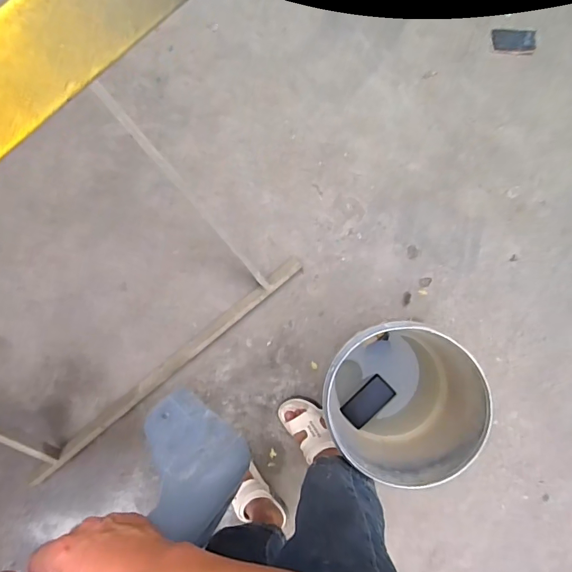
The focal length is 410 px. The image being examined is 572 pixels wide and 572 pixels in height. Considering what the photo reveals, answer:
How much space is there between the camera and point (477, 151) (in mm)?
1120

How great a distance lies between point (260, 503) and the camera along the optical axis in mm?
1021

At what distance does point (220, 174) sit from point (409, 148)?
1.770 ft

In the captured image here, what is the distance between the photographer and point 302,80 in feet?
3.859

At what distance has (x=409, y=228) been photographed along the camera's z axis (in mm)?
1116

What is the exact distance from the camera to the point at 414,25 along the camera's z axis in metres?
1.188

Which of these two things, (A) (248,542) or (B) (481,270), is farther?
(B) (481,270)

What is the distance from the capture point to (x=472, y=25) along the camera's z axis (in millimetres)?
1131

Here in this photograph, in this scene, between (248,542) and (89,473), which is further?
(89,473)

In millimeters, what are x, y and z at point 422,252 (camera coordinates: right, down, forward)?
(371, -91, 1111)

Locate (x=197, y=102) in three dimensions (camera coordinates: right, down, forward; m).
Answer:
(-0.260, -0.543, 1.205)

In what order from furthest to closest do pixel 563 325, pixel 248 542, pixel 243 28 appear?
pixel 243 28 > pixel 563 325 > pixel 248 542

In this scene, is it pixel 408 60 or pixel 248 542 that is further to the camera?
pixel 408 60

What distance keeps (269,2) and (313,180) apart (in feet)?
1.814

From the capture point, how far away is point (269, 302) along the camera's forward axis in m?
1.140

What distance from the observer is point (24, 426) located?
1.173 m

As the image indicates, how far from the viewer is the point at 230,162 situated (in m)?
1.179

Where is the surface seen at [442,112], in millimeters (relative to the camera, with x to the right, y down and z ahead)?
(442, -488, 1150)

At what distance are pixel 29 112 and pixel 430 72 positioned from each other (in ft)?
3.986

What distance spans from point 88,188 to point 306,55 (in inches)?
29.45

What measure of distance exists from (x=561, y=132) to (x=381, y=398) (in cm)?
85.7

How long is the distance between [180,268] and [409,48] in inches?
36.02

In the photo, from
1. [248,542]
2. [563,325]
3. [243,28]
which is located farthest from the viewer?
[243,28]
